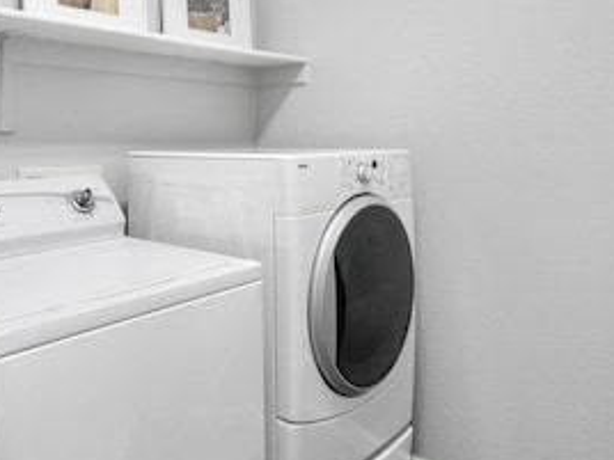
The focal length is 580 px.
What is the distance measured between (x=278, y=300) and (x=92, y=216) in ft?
1.92

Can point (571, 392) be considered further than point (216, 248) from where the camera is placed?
Yes

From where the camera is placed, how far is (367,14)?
2105 mm

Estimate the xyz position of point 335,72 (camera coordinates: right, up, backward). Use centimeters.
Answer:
(9, 61, -221)

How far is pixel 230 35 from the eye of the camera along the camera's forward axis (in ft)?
7.19

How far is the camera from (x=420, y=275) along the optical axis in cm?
212

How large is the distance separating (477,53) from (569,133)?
357mm

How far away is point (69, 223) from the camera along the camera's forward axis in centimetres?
152

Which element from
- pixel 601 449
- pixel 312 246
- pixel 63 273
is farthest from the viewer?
pixel 601 449

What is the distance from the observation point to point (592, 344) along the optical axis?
1.88 m

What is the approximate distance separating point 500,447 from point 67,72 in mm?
1781

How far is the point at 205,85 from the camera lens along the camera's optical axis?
2.22 meters

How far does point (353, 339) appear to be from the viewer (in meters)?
1.64

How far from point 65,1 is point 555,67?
1.47 metres

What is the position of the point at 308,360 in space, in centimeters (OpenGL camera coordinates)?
(-2, -31, -151)

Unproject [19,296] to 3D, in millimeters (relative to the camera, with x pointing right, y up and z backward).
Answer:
(-545, -125, -1032)

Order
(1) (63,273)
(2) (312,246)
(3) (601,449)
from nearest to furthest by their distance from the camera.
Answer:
(1) (63,273) → (2) (312,246) → (3) (601,449)

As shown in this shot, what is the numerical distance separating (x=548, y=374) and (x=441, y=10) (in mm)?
1156

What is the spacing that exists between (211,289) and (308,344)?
1.25ft

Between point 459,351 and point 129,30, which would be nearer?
point 129,30

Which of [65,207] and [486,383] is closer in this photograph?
[65,207]

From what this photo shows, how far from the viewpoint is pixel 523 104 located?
1.86 meters

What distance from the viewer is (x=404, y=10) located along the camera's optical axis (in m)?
2.02
